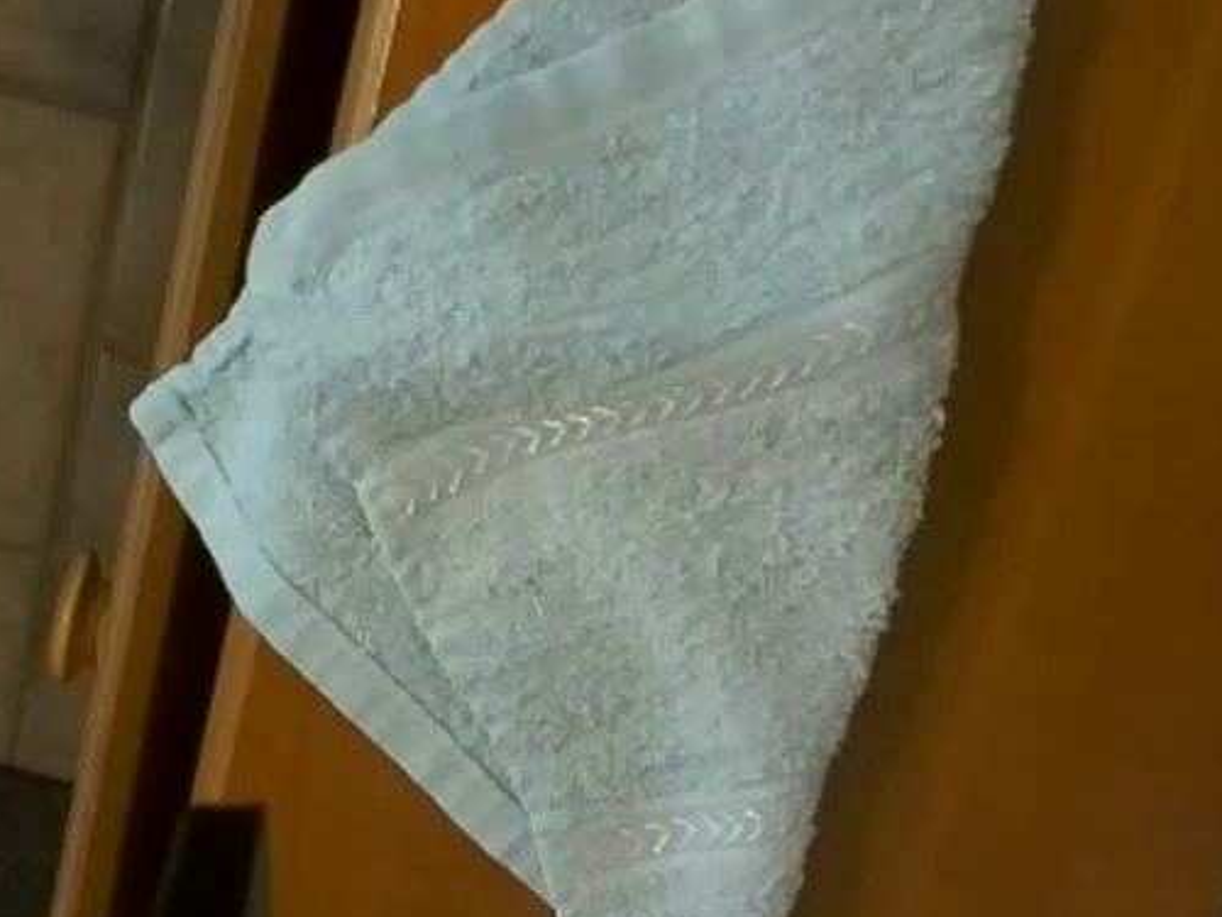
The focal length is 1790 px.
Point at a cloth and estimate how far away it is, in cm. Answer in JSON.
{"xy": [546, 424], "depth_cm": 36.9}
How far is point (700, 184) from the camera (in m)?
0.355
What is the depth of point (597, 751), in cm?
39.1
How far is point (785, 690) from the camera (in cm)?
38.7
